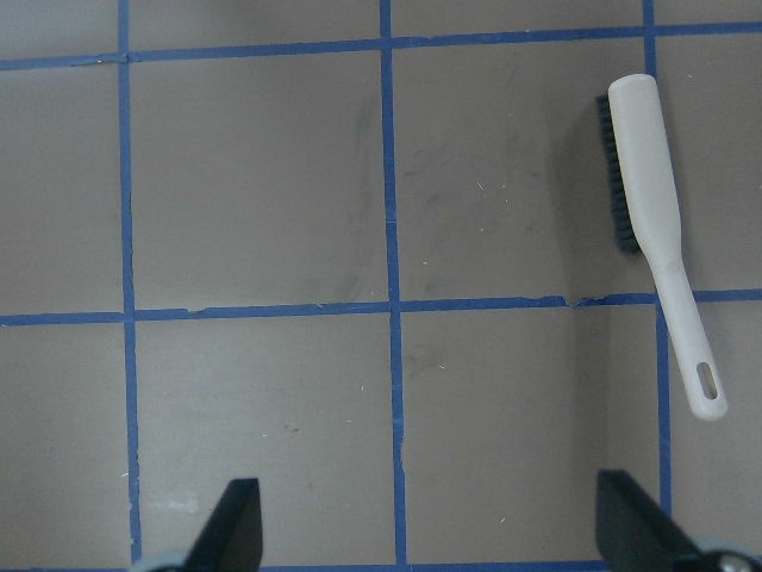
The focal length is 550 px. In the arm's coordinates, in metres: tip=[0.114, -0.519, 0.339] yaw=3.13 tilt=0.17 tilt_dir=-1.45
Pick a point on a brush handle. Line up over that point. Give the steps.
Brush handle: at (705, 392)
Spot straight below the gripper: (410, 376)
Offset right in the image: about 0.218 m
Offset up in the image: about -0.008 m
Image right, in the arm's axes = (cos(yaw), sin(yaw)) = (cos(3.13), sin(3.13)) = (-1.000, 0.012)
Image up, in the arm's axes = (-sin(yaw), cos(yaw)) = (-0.012, -1.000)
Move = offset right * image right + offset up * image up = 0.218 * (-1.000, 0.012) + (-0.008) * (-0.012, -1.000) = (-0.218, 0.011) m
Goal = tip + move = (0.114, -0.519) + (-0.218, 0.011) = (-0.104, -0.508) m
Length of the move = sqrt((-0.218)^2 + 0.011^2) = 0.218 m
Already lined up (within 0.02 m)? 0.218 >= 0.02, so no
